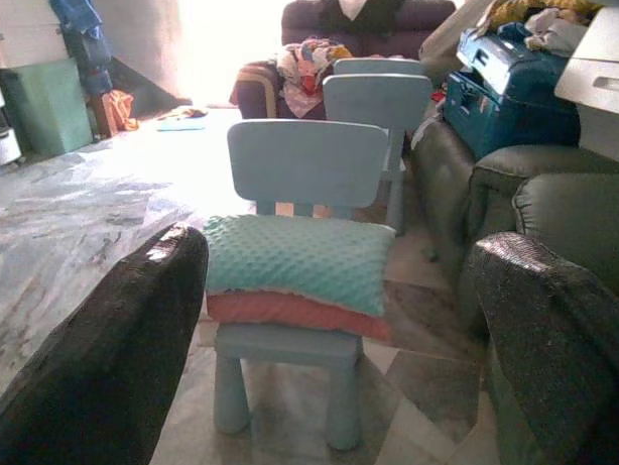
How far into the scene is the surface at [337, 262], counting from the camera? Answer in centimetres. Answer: 77.9 centimetres
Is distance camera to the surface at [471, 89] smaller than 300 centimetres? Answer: yep
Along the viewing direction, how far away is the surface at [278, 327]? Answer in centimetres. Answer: 85.0 centimetres
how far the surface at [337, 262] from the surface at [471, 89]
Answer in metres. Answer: 0.848 metres
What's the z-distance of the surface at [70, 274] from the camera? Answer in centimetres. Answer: 149.3 centimetres
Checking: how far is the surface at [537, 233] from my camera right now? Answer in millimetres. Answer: 717 millimetres
